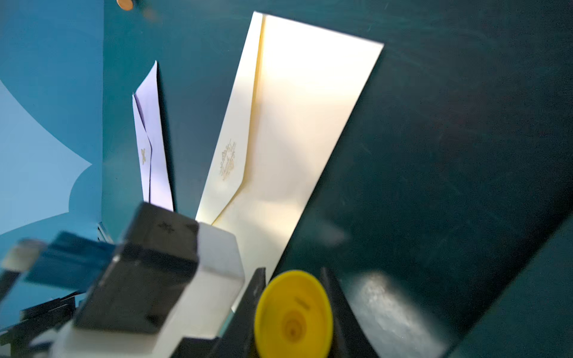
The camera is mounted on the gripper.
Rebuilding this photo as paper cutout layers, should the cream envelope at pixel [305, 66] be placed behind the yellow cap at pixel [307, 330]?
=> Yes.
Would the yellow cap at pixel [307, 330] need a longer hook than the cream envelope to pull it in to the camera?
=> No.
